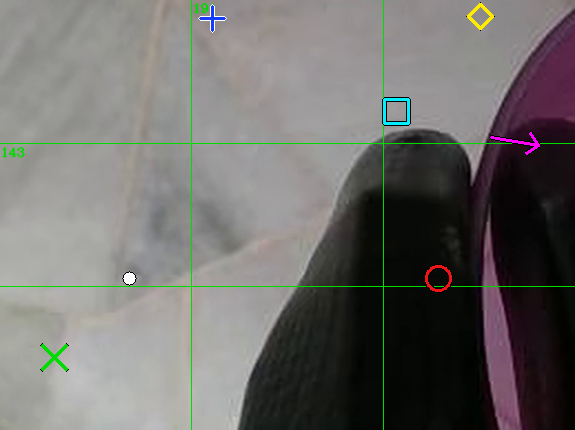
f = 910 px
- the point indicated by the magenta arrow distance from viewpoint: 9 centimeters.
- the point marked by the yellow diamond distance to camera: 68 centimeters.
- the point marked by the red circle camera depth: 7 centimeters.
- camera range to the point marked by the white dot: 75 centimeters.
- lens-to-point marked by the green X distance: 76 centimeters.
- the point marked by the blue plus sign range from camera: 74 centimeters.
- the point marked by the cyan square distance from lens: 70 centimeters.
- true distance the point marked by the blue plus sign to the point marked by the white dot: 22 centimeters.
